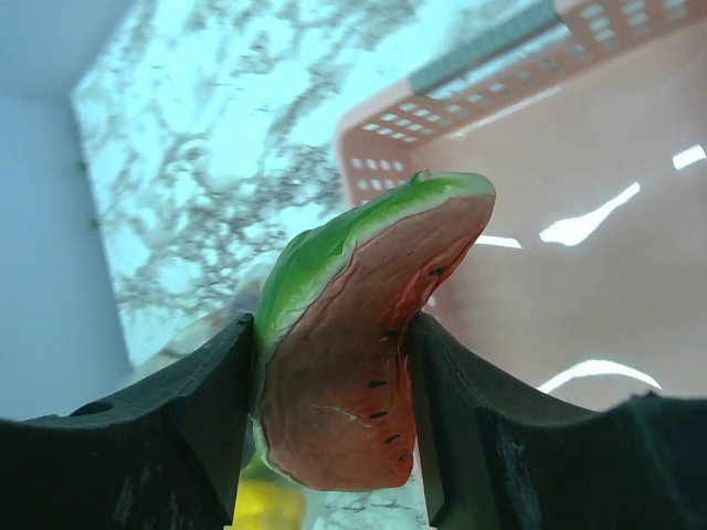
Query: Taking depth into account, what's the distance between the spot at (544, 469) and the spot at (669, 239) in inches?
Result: 10.0
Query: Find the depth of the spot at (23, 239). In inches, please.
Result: 26.8
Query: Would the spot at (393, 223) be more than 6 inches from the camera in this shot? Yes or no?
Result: No.
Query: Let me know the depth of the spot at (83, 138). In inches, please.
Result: 28.2
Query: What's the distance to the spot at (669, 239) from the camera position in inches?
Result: 9.7
